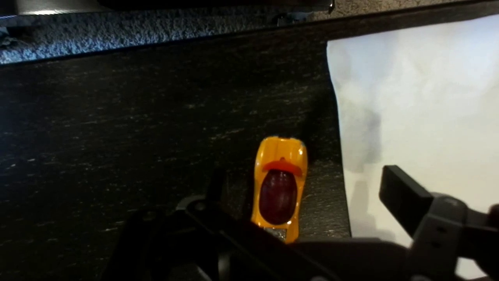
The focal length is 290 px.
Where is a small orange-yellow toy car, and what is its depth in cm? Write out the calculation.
Location: (302, 156)
Opposite edges: (272, 228), (285, 137)
Size in the image = √((285 − 272)² + (228 − 137)²) = 92 px
Actual size ≈ 5.4 cm
Distance from the camera = focal length × actual size ÷ size in the image = 290 × 5.4 ÷ 92 = 17.0 cm
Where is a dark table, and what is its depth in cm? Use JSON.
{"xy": [117, 137], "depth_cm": 17.8}
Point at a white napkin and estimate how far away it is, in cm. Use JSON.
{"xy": [401, 89], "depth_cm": 18.0}
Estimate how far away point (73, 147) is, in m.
0.178
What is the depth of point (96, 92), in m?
0.175
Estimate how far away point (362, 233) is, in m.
0.187
